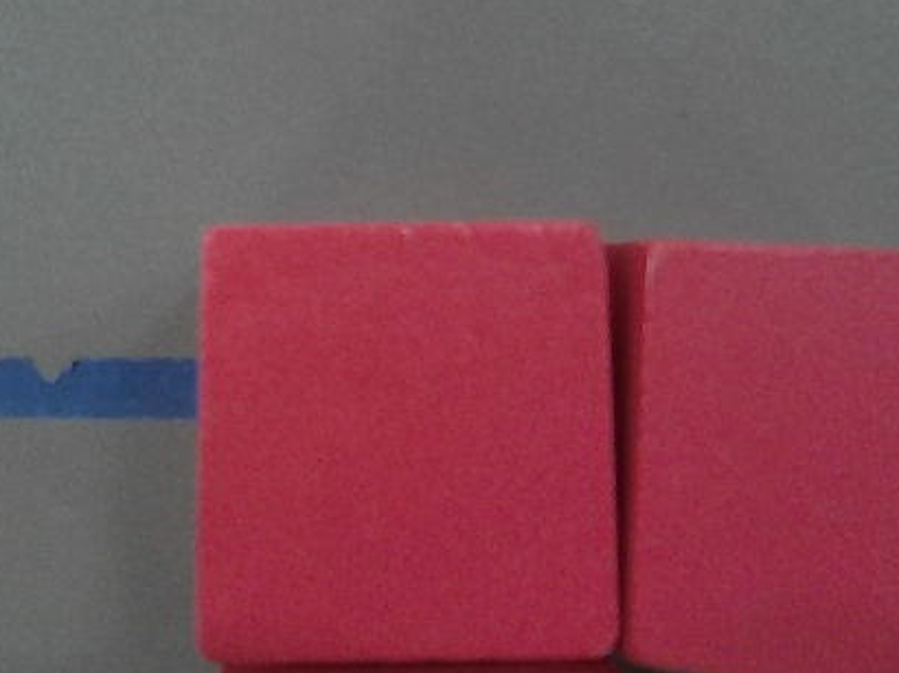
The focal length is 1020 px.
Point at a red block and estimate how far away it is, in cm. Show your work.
Location: (406, 408)
Endpoints: (401, 224), (408, 658)
Apparent size = √((408 - 401)² + (658 - 224)²) = 434 px
Real size ≈ 5.1 cm
Depth = focal length · real size / apparent size = 1020 · 5.1 / 434 = 12.0 cm
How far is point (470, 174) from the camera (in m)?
0.17
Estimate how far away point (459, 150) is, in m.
0.17
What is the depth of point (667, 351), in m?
0.12
